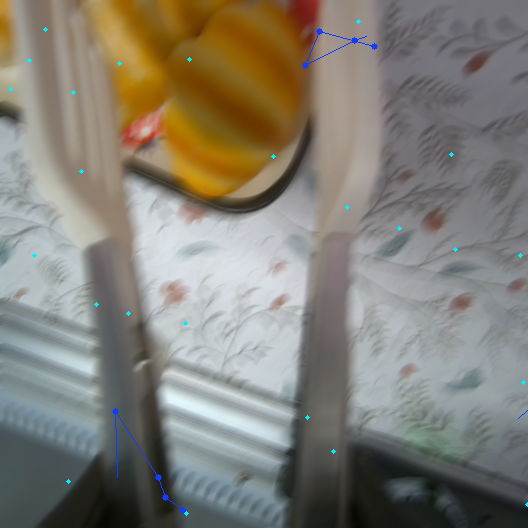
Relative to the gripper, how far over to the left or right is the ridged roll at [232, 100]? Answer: Right 0.3 cm
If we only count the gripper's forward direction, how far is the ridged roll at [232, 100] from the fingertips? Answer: 8.6 cm
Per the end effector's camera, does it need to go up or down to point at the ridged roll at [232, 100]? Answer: Up
